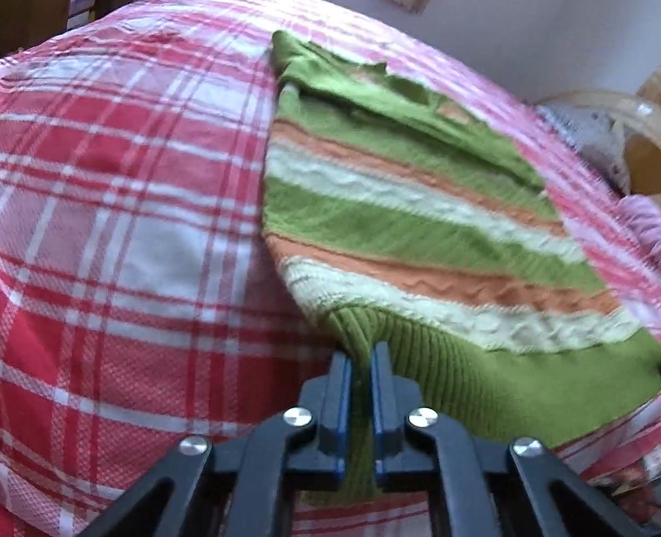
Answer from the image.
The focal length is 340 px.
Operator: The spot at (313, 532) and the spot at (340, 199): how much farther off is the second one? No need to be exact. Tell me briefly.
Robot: Looks like 9 centimeters.
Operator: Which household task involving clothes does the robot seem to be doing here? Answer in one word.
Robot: folding
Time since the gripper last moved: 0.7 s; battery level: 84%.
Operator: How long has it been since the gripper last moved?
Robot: It has been 0.7 s since the gripper last moved.
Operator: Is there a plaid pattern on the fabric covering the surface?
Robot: Yes, the fabric has a plaid pattern.
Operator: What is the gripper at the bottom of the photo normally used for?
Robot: grasping and holding objects
